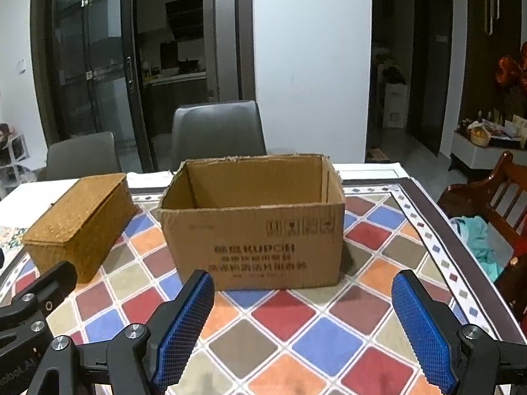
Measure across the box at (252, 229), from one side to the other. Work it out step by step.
Physical span ≈ 20.3 cm
Opposite edges: (250, 157), (254, 288)
Span in pixels = √((254 − 250)² + (288 − 157)²) = 131 px
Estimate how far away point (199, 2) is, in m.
2.766
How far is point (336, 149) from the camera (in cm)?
159.1
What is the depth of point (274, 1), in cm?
116.3
